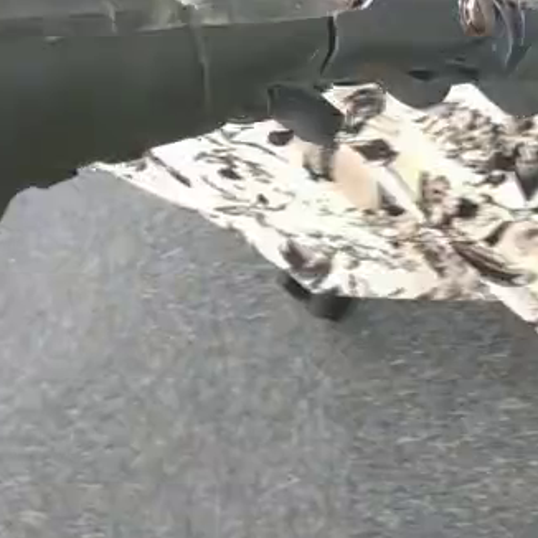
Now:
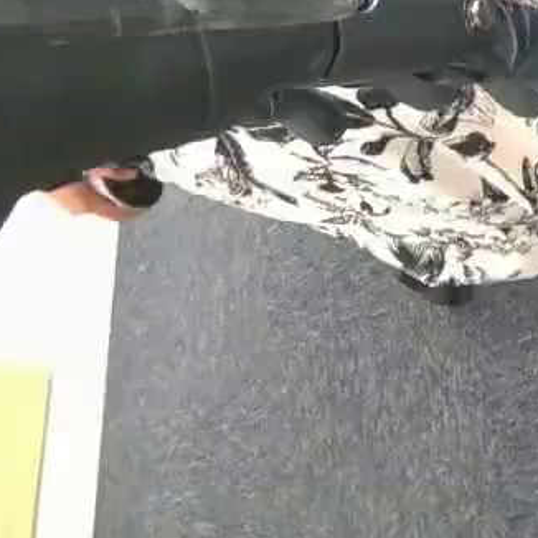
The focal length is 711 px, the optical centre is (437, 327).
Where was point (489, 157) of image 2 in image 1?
[390, 164]
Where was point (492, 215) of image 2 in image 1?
[384, 227]
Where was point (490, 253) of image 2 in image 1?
[377, 266]
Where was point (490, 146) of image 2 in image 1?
[393, 154]
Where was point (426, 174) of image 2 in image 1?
[327, 174]
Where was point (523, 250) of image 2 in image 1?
[409, 268]
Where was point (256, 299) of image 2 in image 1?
[132, 285]
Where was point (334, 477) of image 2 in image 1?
[183, 477]
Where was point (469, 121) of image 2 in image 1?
[375, 127]
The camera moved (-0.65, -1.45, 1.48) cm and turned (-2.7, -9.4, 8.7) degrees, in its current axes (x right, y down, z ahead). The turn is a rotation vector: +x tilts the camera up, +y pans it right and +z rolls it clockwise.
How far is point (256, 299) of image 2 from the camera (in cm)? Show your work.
Match in image 1: (132, 285)
Lens distortion: small
With the camera's turn undone = (132, 285) rotated by (2.7, 9.4, -8.7) degrees = (256, 290)
Parallax in y = 290 - 299 = -9 px, too small to triangulate
Depth by eye ~ 119.4 cm
